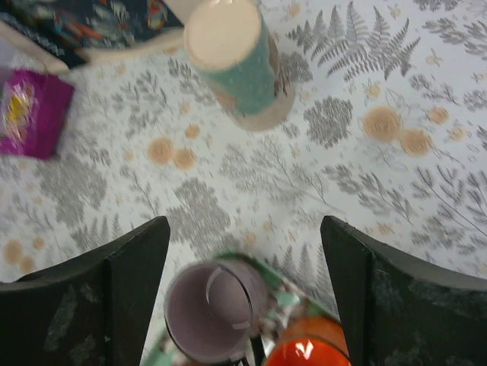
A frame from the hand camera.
The mug seen at (229, 41): how far in front of the fingers, along the direction the hand points in cm? Reply in plain English.
Answer: 17.5 cm forward.
How far sideways must you move the gripper to be aligned with the mug seen at (229, 41) in cm? Reply in plain English.
Answer: 1.2 cm to the left, approximately.
